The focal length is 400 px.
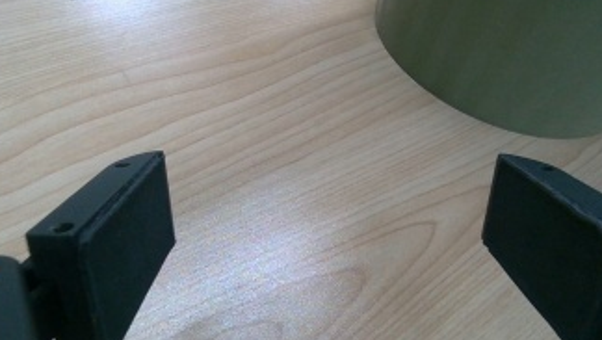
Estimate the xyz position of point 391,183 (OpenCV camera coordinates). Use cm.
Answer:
(3.9, 0.6, 17.4)

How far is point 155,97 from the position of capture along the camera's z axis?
0.187 m

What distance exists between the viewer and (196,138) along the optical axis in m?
0.175

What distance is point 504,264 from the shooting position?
0.318 feet

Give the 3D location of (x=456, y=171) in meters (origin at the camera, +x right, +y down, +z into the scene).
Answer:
(0.071, 0.001, 0.183)

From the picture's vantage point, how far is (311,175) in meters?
0.171

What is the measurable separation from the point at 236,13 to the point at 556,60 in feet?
0.539

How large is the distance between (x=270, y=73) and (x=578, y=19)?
13.3 centimetres

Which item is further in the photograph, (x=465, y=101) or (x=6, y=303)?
(x=465, y=101)

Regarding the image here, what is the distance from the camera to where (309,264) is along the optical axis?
0.480 feet

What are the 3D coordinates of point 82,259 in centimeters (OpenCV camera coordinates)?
(-3.6, 1.5, 6.6)

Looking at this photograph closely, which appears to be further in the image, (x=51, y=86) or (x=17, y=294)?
(x=51, y=86)

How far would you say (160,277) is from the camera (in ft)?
0.449

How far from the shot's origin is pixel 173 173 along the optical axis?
0.163 meters

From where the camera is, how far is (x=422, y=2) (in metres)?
0.194

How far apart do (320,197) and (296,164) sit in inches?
0.76

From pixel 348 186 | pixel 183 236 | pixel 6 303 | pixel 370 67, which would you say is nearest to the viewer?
pixel 6 303

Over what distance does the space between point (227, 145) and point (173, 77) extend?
50 millimetres

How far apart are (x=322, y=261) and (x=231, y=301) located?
0.036 m

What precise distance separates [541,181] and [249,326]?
0.313 feet

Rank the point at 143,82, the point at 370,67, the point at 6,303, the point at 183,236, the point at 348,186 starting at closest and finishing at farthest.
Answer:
the point at 6,303
the point at 183,236
the point at 348,186
the point at 143,82
the point at 370,67

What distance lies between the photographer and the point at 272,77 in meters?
0.206

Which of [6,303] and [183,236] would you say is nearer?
[6,303]
